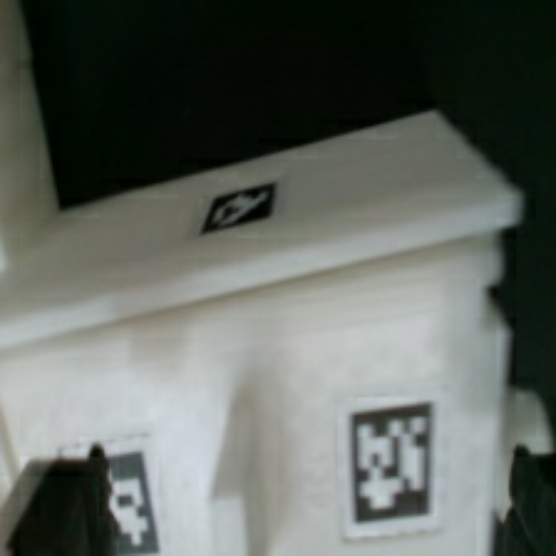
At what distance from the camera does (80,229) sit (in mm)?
129

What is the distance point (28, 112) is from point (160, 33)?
0.157 feet

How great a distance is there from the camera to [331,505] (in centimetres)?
10.3

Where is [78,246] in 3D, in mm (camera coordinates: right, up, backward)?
(-61, 4, -118)

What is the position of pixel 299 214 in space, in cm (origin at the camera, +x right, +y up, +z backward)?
(0.4, 0.8, -9.9)

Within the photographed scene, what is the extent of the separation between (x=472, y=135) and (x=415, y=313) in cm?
6.6

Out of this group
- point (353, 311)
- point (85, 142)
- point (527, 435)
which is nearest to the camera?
point (353, 311)

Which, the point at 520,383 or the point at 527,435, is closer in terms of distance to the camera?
the point at 527,435

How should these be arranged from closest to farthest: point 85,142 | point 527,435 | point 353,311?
point 353,311 < point 527,435 < point 85,142

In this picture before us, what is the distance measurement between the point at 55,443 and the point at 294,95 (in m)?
0.093

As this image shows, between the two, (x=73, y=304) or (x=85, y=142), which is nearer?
(x=73, y=304)

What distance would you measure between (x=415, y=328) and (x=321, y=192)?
32 millimetres

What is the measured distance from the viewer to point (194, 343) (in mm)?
94

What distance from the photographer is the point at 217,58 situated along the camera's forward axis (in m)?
0.134

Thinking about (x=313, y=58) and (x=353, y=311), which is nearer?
(x=353, y=311)

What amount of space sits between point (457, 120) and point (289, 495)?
0.092 meters

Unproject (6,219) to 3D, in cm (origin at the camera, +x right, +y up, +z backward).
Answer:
(-8.7, 1.0, -12.4)

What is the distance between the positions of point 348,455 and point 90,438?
0.066 m

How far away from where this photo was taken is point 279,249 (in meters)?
0.087

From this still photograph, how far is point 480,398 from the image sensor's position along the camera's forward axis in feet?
0.309

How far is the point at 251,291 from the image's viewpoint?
0.091m

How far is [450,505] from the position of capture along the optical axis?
0.101 metres

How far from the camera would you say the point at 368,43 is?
13.1 cm
